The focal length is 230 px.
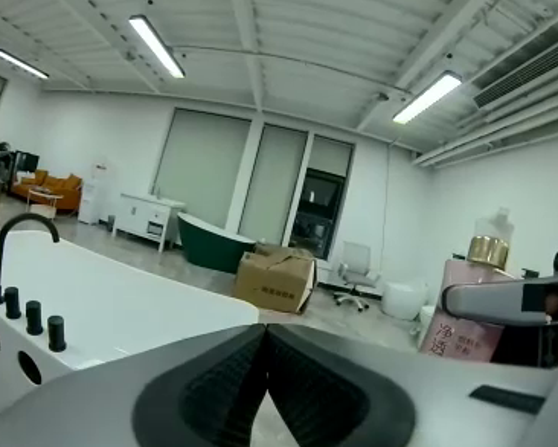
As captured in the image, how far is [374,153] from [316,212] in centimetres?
147.0

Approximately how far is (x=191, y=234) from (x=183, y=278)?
698 millimetres

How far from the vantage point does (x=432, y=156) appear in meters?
3.229

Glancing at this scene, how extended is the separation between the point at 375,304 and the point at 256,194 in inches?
104.69

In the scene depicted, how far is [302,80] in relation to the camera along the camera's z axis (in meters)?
2.804

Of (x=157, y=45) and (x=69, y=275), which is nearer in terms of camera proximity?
(x=69, y=275)

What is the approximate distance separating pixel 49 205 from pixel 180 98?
3047 millimetres

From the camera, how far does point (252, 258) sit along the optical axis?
256.2 cm

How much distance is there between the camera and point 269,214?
3918mm

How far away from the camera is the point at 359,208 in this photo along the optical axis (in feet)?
12.489

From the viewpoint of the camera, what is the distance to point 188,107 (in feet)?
12.126

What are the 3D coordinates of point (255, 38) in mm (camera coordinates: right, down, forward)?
(-229, -1997, 2063)

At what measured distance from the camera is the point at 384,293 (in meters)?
3.174

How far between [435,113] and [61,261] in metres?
4.021

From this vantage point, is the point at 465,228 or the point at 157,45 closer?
the point at 157,45

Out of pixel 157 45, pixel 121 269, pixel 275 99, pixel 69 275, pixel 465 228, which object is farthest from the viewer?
pixel 275 99

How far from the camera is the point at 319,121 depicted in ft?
11.724

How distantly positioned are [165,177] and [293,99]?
2.592m

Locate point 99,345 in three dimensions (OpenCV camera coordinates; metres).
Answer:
(-0.471, 0.332, 0.473)

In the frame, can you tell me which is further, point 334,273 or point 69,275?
point 334,273

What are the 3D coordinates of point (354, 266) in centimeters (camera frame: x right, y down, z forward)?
(112.2, 63.6, 332.8)

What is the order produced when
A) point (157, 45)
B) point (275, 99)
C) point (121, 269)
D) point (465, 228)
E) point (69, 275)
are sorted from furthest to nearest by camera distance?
point (275, 99) > point (465, 228) > point (157, 45) > point (121, 269) > point (69, 275)

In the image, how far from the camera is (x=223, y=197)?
386.5cm
